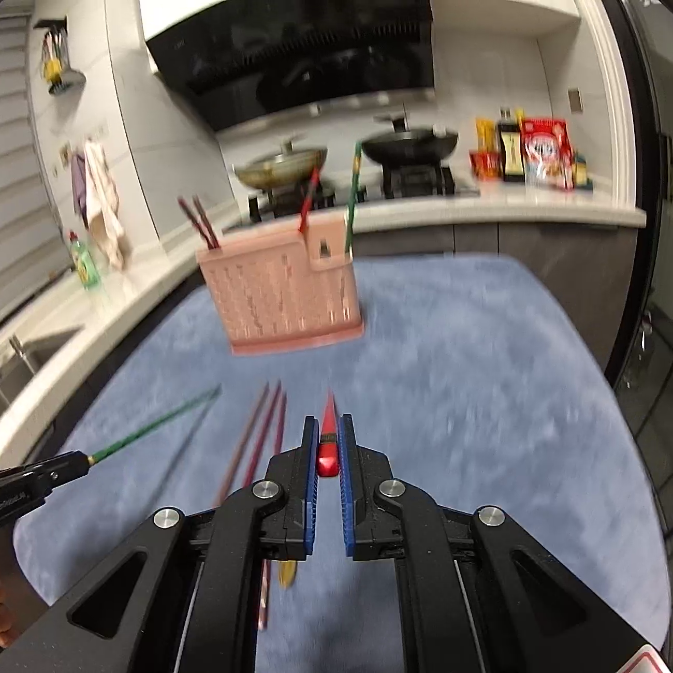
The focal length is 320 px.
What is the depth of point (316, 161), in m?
0.883
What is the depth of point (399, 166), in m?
0.839
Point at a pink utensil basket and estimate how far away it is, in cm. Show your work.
Location: (282, 288)
Opposite edges: (212, 299), (353, 271)
Size in pixels = sqrt((353 - 212)^2 + (299 - 271)^2) = 144 px
Real size ≈ 17.7 cm
Depth = focal length * real size / size in pixels = 320 * 17.7 / 144 = 39.3 cm
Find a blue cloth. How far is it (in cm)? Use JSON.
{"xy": [470, 377], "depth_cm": 31.2}
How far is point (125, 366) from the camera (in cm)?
47.6
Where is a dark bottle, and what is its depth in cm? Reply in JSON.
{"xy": [513, 171], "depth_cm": 81.1}
